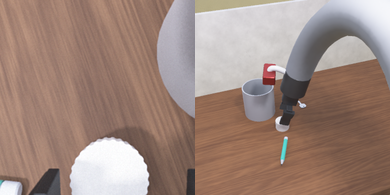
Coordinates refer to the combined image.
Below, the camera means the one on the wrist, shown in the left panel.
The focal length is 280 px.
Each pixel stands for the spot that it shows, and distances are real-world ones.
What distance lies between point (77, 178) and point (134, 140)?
1.65 inches

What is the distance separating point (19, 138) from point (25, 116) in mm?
13

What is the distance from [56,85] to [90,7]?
0.05 metres

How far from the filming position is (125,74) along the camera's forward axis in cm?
16.2

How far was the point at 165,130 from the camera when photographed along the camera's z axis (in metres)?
0.16

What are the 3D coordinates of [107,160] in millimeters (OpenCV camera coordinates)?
(5, 30, 134)

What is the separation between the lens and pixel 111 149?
13.4 centimetres

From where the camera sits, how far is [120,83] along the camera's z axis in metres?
0.16

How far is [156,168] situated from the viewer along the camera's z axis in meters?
0.16

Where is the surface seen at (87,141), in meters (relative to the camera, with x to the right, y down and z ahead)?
(-0.006, 0.025, 0.160)

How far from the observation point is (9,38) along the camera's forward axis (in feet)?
0.55

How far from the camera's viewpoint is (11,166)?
0.16 metres

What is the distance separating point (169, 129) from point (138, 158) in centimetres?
3.5

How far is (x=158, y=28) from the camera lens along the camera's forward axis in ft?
0.54

